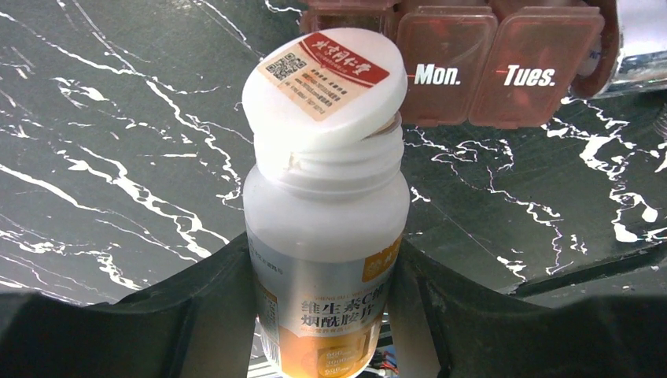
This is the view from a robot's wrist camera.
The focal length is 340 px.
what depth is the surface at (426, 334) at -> 0.080 metres
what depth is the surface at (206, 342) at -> 0.076 metres
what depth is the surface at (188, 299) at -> 0.070 metres
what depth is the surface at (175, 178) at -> 0.188 metres
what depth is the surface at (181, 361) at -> 0.063 metres
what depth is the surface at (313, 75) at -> 0.079 metres
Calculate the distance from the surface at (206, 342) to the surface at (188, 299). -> 0.013 metres
